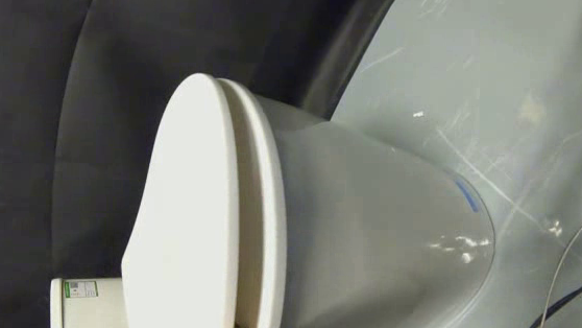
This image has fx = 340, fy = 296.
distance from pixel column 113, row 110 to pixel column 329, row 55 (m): 0.50
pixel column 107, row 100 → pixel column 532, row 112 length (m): 0.76
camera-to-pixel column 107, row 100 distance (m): 0.60
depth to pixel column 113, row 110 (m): 0.61
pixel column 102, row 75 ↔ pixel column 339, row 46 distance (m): 0.52
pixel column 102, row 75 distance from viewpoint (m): 0.57
